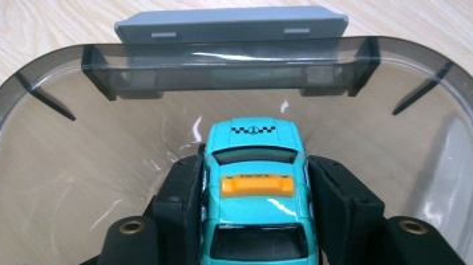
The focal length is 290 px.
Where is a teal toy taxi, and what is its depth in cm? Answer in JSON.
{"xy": [259, 259], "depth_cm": 7.9}
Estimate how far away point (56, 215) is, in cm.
21.6
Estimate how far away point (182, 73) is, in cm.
10.7
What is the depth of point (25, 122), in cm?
10.0
